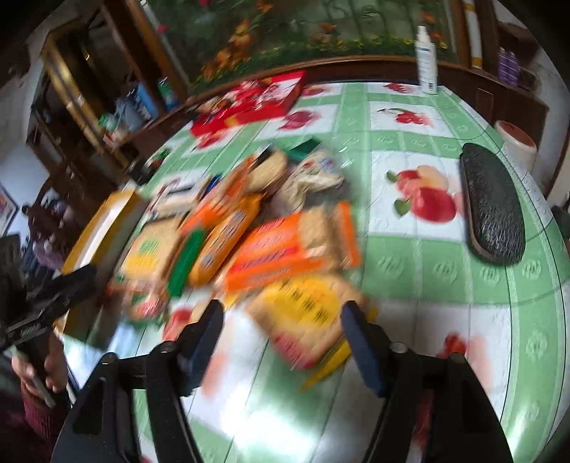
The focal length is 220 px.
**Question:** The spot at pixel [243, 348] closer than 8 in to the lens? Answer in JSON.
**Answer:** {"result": true}

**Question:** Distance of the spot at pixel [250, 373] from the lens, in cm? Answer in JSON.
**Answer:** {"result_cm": 14.8}

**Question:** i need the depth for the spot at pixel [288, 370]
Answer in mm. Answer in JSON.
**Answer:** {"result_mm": 142}

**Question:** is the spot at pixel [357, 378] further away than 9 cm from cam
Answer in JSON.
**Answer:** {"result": true}

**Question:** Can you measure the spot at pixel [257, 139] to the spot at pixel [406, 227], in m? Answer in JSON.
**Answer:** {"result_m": 0.300}

